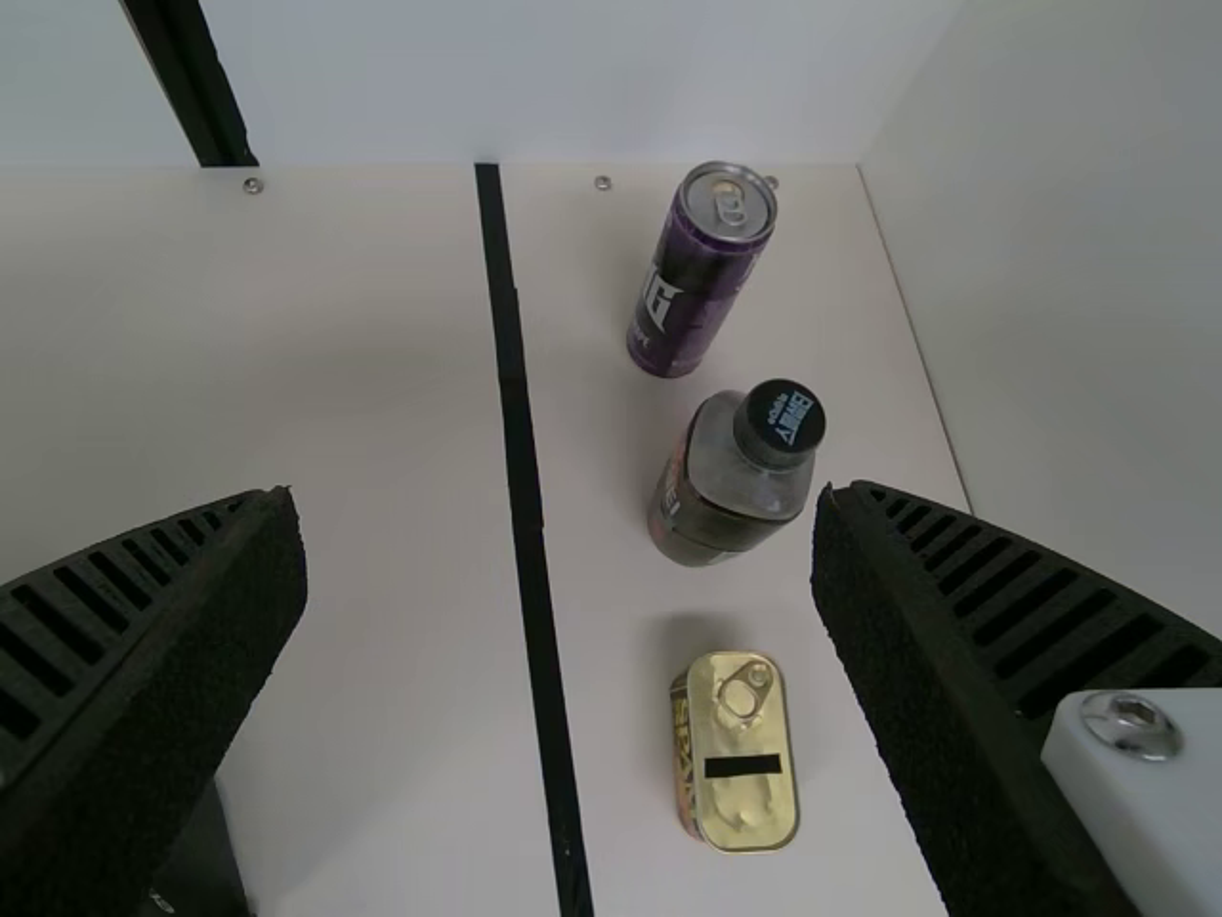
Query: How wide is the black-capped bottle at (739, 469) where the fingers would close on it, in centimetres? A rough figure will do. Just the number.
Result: 7
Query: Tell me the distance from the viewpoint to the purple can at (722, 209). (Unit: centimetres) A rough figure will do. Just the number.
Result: 40
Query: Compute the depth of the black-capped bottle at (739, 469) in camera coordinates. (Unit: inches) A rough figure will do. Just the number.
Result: 14
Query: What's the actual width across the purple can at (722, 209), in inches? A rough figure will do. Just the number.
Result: 2
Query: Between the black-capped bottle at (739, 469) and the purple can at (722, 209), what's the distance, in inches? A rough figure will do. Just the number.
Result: 6
